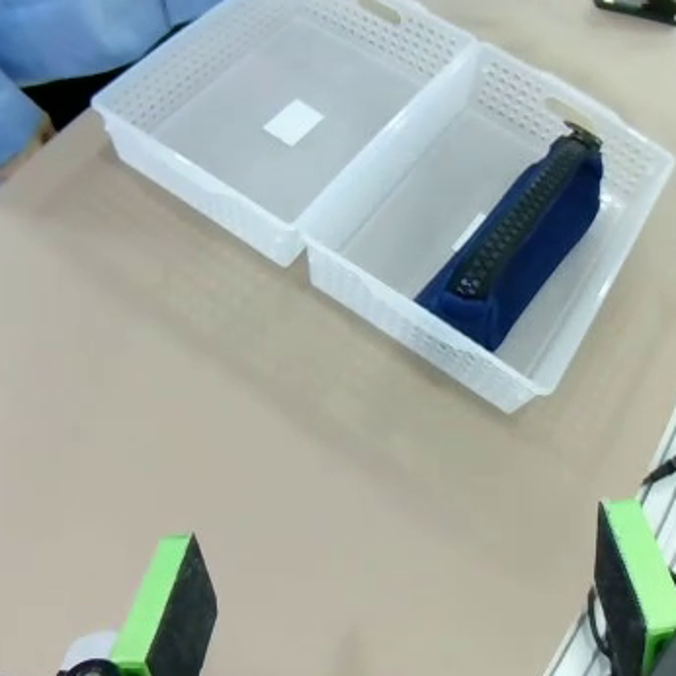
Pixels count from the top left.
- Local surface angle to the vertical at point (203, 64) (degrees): 9
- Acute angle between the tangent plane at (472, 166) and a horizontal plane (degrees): 0
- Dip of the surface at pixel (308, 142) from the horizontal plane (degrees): 0
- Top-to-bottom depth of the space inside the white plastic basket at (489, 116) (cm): 7.3
